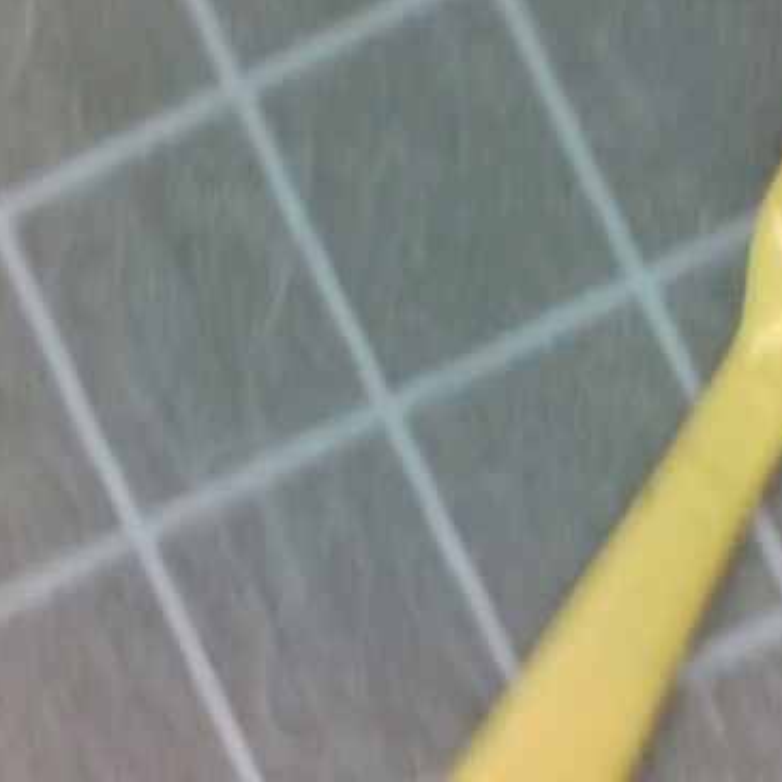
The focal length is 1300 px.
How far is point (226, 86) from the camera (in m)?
0.19
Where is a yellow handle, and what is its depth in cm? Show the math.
Position in the image: (573, 718)
Edge pixels: (595, 560), (694, 627)
Size in the image = sqrt((694 - 595)^2 + (627 - 560)^2) = 120 px
Physical size: about 1.6 cm
Depth = focal length * physical size / size in the image = 1300 * 1.6 / 120 = 17.3 cm
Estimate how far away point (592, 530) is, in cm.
18.8
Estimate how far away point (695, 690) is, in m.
0.19
